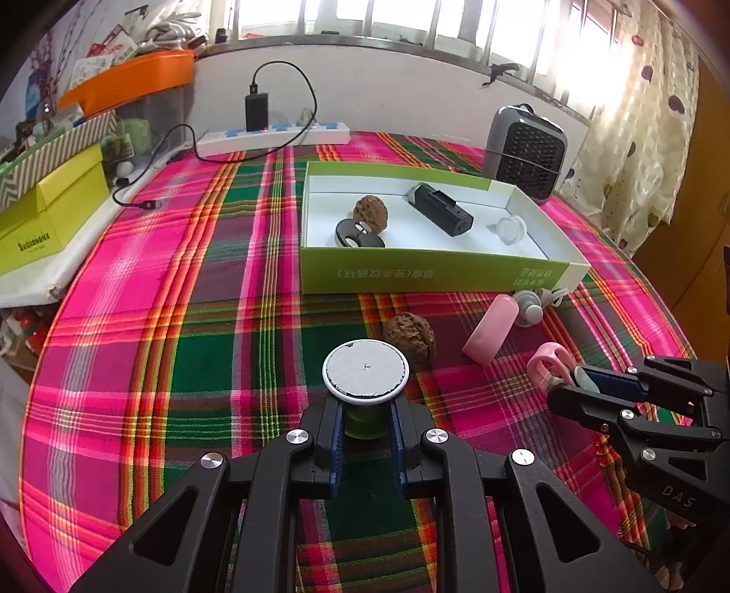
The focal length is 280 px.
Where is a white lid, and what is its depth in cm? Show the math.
Pixel: (363, 371)
Endpoints: (322, 372), (409, 372)
Size in the image = 409 - 322 = 87 px
Real size ≈ 3.4 cm
Distance from the camera = focal length * real size / size in the image = 280 * 3.4 / 87 = 10.9 cm
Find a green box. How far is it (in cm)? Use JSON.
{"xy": [419, 258], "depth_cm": 15.9}
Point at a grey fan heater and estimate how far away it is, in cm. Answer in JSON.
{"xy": [525, 147], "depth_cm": 27.3}
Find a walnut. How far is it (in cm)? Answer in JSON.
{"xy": [371, 210], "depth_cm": 20.3}
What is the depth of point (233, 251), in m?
0.194
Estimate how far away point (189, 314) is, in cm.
15.1
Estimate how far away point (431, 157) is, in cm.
41.7
